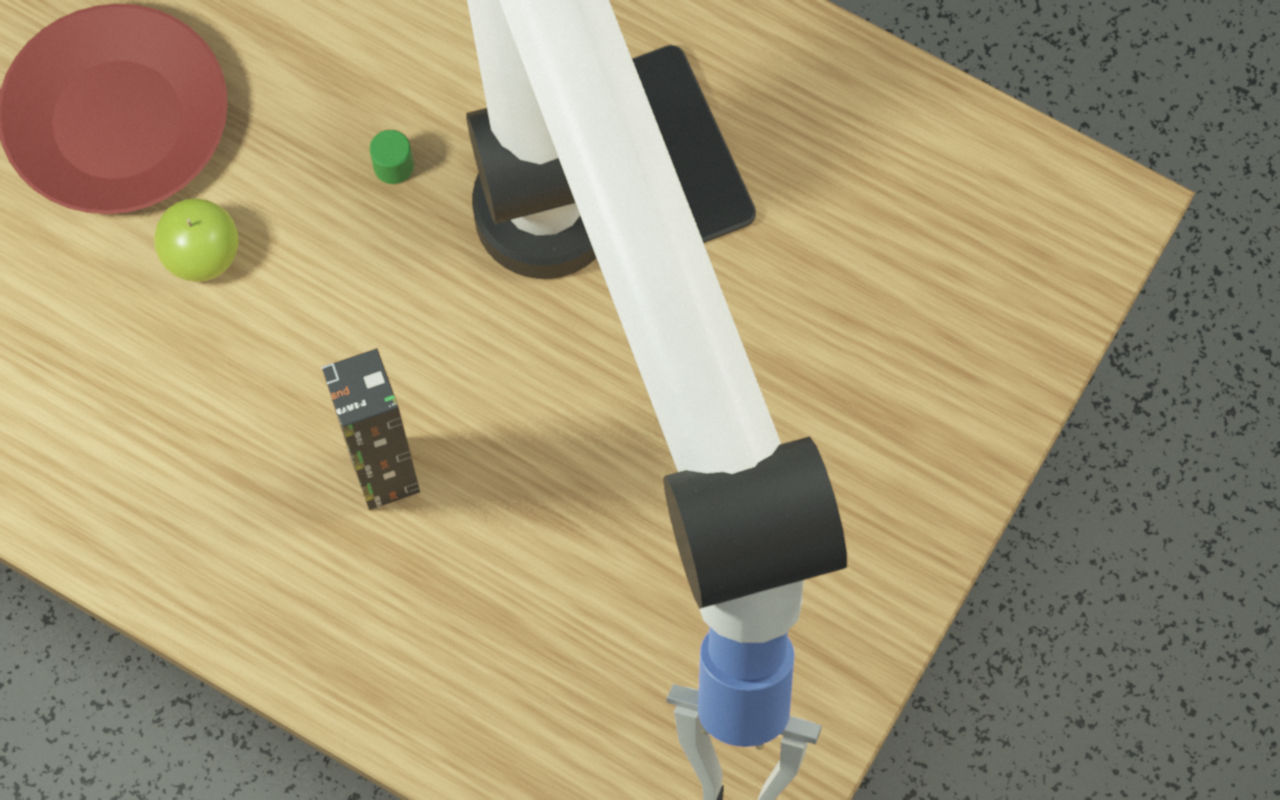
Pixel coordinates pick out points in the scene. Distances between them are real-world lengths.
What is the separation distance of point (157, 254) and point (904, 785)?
2.972 ft

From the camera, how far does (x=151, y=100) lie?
210.3 cm

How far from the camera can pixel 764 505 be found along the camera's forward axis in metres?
1.578

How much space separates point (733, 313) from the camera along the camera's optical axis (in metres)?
2.053

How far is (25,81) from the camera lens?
82.40 inches

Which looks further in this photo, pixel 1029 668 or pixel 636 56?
pixel 1029 668

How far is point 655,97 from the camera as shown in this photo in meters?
2.099

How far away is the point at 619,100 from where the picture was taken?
164.3 centimetres

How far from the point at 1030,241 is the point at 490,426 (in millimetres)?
416

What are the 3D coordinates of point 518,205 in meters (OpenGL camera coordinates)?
(-0.083, 0.133, -1.949)

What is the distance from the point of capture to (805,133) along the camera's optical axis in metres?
2.099

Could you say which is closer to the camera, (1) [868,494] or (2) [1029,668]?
(1) [868,494]

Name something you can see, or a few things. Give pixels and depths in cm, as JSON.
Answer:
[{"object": "cylinder", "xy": [391, 156], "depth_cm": 205.6}, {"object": "plate", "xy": [112, 108], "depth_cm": 210.1}]

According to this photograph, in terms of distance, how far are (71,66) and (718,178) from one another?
487 mm

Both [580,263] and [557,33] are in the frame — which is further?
[580,263]

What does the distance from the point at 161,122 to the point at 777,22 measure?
46.3cm

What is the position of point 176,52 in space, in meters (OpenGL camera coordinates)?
(-0.343, 0.257, -2.105)

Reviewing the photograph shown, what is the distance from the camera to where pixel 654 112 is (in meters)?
2.095
